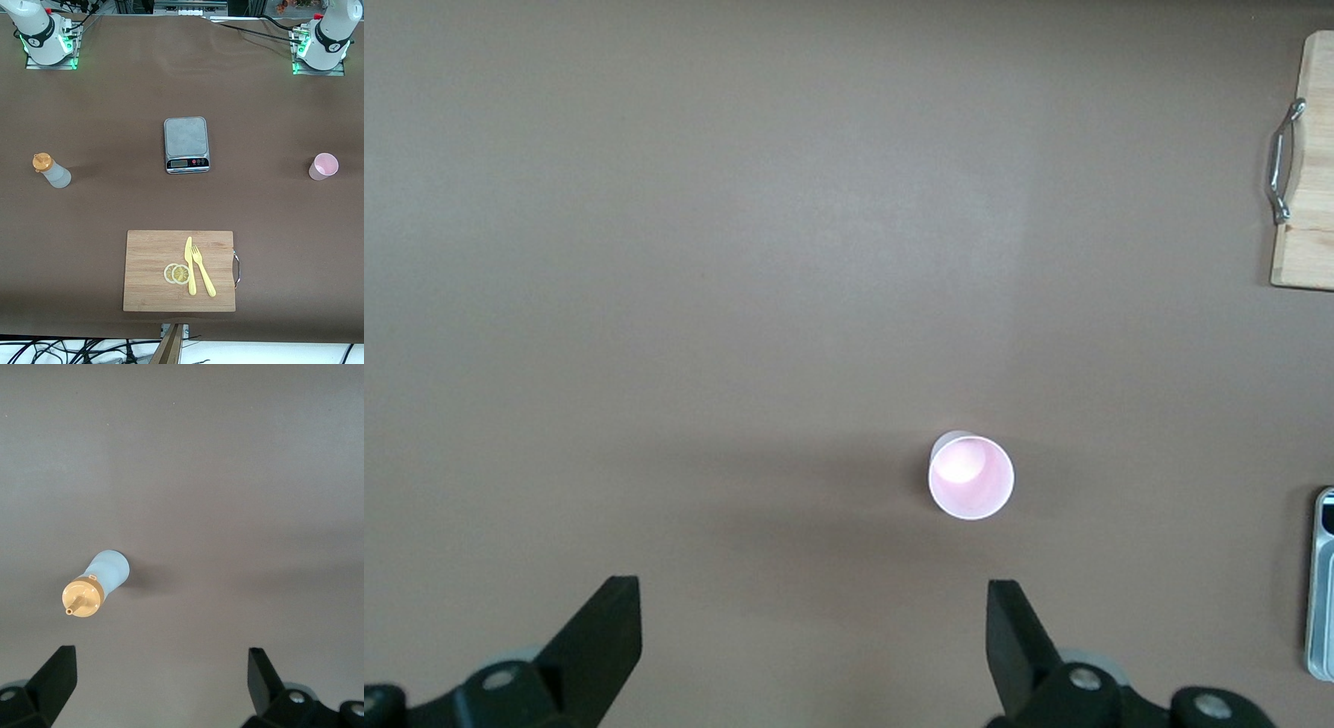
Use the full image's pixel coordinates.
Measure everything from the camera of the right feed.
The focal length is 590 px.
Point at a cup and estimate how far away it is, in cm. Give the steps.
Position in the image: (970, 478)
Edges: (928, 476), (1013, 476)
Size in the image = 1013 - 928 = 85 px
Actual size ≈ 8.5 cm
Distance = focal length * actual size / size in the image = 590 * 8.5 / 85 = 59.0 cm
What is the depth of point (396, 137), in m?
0.585
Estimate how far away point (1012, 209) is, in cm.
58.0
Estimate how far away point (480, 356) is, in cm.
60.8
